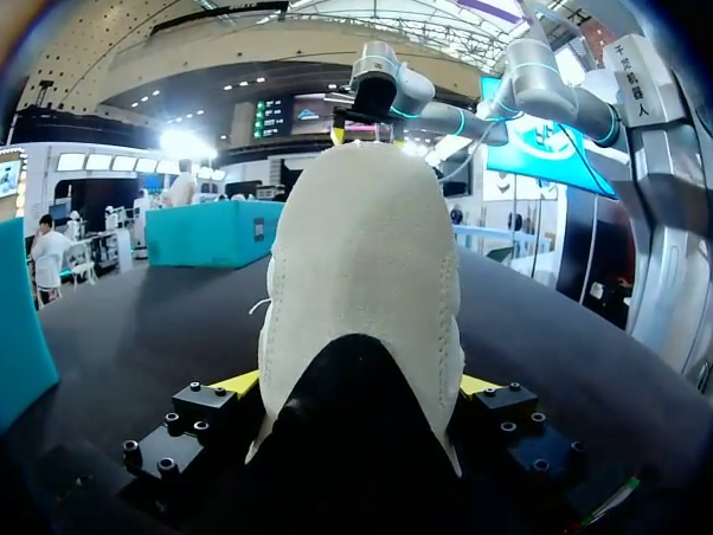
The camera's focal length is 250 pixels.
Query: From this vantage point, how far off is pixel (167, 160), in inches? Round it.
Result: 173 in.
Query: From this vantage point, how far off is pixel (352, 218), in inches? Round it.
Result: 3 in.
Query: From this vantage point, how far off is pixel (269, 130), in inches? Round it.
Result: 200 in.
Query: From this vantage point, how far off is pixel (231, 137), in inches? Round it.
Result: 196 in.
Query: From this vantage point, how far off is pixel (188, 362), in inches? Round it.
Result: 6 in.
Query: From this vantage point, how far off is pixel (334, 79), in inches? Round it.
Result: 183 in.
